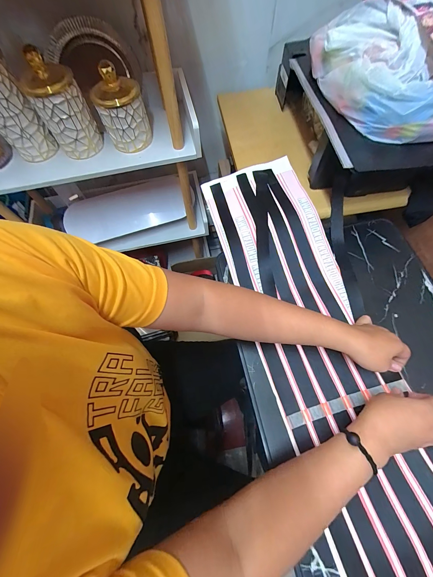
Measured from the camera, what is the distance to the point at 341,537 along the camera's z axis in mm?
324

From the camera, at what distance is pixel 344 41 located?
406 millimetres

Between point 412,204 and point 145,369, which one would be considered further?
point 412,204

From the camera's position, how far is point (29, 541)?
16.9 cm

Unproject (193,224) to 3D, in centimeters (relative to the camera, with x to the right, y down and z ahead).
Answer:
(-8.0, -22.5, 85.8)

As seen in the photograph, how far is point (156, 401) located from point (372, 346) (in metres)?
0.32

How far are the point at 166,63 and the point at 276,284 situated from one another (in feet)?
1.57

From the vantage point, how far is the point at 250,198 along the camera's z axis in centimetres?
53.2

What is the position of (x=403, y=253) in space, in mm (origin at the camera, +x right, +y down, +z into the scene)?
(382, -71, 499)

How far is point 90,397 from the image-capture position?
10.01 inches

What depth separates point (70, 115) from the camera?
21.38 inches

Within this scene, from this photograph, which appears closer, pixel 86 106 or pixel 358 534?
pixel 358 534

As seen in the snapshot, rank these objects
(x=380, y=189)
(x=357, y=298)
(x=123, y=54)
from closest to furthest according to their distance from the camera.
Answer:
(x=357, y=298) → (x=380, y=189) → (x=123, y=54)

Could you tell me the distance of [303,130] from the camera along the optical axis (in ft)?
1.98

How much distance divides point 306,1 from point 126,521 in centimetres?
111.7

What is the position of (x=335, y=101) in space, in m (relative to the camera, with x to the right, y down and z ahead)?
(0.209, -0.330, 0.432)

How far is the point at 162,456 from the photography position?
0.39 metres

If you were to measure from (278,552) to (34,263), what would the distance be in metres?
0.38

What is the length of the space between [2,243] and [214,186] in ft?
1.45

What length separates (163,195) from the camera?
895mm

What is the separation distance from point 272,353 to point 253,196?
0.33 meters

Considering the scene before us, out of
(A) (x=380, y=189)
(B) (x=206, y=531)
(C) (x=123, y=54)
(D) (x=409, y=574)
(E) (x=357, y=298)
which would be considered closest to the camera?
(B) (x=206, y=531)
